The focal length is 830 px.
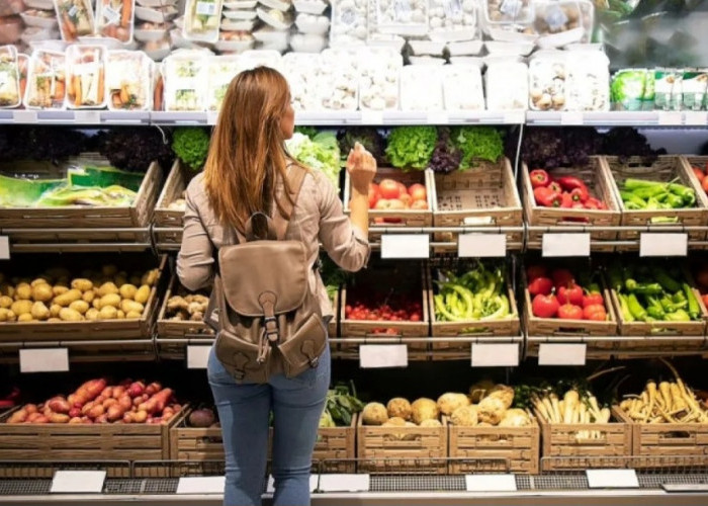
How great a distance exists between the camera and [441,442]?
3.49 m

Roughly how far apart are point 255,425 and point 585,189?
6.44 feet

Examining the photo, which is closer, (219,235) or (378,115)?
(219,235)

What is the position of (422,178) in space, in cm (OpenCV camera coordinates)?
(33, -36, 399)

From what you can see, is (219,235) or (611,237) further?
(611,237)

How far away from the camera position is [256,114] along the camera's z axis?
2396 mm

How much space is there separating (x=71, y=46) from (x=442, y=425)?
7.94ft

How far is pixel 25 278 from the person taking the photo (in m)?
3.85

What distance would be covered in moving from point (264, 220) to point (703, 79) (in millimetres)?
2377

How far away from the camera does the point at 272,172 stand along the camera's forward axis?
245 centimetres

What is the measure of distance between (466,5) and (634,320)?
1676 millimetres

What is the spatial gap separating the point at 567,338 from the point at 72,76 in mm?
2512

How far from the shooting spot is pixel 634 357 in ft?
12.2

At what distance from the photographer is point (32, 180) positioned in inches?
150

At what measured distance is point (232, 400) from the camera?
264cm

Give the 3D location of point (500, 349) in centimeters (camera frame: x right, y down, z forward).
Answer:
(64, 42, 359)

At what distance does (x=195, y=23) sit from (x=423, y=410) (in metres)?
2.13

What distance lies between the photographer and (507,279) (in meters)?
3.89

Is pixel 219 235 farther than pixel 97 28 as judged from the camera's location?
No

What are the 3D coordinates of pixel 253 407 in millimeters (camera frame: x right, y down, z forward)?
(-323, 495, 2652)

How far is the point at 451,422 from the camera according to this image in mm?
3582
